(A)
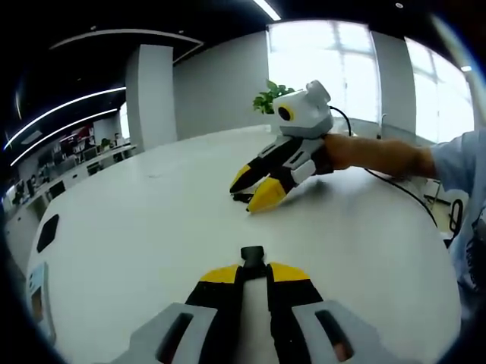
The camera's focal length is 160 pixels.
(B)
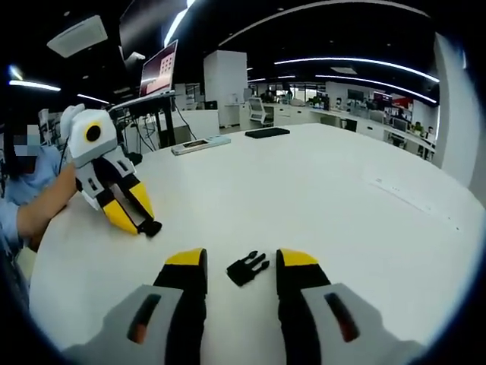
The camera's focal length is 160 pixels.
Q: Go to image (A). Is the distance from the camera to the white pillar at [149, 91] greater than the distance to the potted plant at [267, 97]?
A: yes
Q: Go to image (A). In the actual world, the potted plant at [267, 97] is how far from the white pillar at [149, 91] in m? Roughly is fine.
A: Close to 2.53 m.
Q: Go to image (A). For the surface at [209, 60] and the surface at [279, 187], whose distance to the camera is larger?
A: The surface at [209, 60].
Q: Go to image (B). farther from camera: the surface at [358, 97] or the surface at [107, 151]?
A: The surface at [358, 97] is further.
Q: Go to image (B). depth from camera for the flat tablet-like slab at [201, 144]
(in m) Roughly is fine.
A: About 0.41 m from the camera.
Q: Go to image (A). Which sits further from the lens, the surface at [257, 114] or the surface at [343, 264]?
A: The surface at [257, 114] is more distant.
